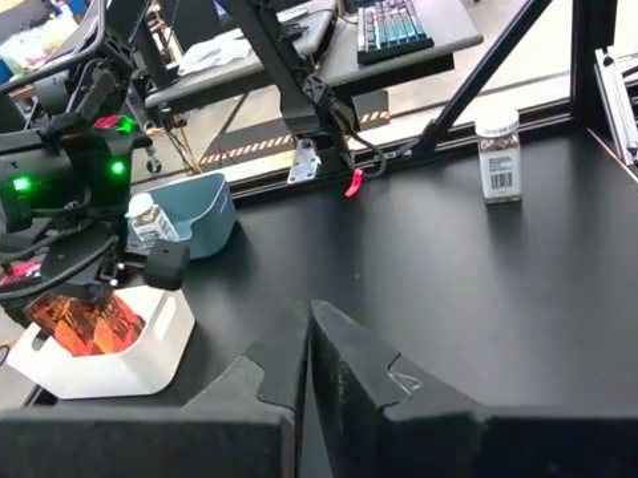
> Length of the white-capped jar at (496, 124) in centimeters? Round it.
About 11 centimeters.
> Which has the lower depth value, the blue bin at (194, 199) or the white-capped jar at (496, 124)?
The white-capped jar.
